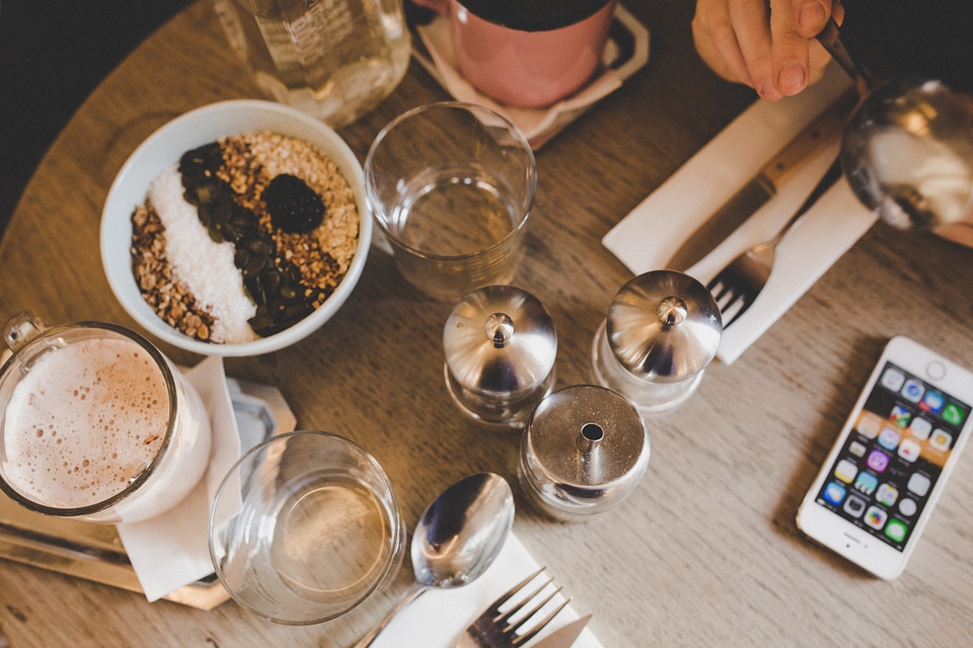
For my lab report, what is the width of the metal sugar shaker at column 657, row 339 in mm? Approx. 63 mm.
40 mm: is the white folded napkin at column 724, row 182 wider than that? Answer yes or no. Yes.
I'm about to grab the clear drinking glass at column 452, row 195. How wide is it in mm? Approx. 94 mm.
Tell me the width of the white ceramic bowl at column 168, row 156 in the real world. Use mm. Approx. 144 mm.
Out of the metal sugar shaker at column 657, row 339 and the white ceramic bowl at column 168, row 156, which one is the farther away? The white ceramic bowl.
